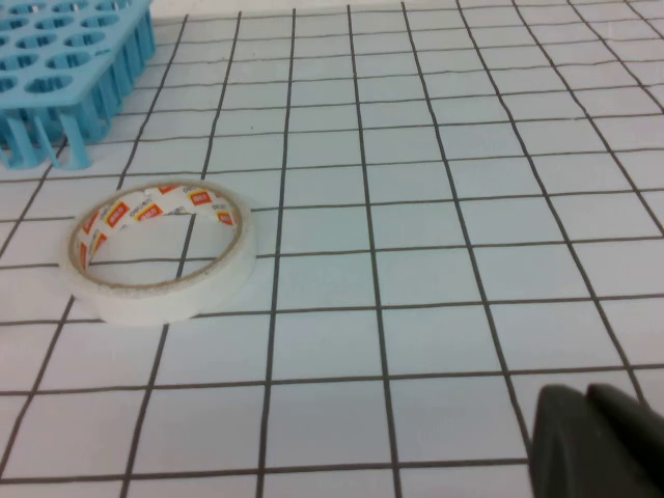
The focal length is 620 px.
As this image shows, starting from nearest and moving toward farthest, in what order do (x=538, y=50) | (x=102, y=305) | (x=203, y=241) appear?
(x=102, y=305), (x=203, y=241), (x=538, y=50)

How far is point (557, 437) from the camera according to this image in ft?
0.317

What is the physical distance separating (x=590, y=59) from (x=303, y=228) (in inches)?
11.64

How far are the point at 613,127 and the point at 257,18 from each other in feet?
1.069

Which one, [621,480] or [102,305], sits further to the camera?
[102,305]

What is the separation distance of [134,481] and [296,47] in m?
0.394

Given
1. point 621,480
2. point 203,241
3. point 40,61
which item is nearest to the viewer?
point 621,480

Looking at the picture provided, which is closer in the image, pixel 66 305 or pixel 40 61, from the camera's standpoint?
pixel 66 305

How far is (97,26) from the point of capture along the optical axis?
1.480 feet

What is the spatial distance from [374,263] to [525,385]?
3.76 inches

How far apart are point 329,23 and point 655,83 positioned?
0.269m

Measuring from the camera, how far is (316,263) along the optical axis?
0.317 meters

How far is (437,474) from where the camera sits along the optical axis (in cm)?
22.8

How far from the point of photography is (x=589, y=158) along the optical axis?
15.09 inches

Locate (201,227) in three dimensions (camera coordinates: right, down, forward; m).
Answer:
(-0.067, -0.015, 0.343)

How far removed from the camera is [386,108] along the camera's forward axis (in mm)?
438

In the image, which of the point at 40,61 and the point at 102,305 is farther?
the point at 40,61

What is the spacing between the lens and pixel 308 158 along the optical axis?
0.393 metres

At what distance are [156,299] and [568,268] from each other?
0.198 m

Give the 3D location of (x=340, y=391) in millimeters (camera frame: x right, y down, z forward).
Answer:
(7, 56, 256)

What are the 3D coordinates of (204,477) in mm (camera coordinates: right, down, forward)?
(-43, 81, 229)

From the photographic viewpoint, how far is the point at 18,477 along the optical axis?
0.232 meters

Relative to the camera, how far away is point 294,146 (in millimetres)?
405
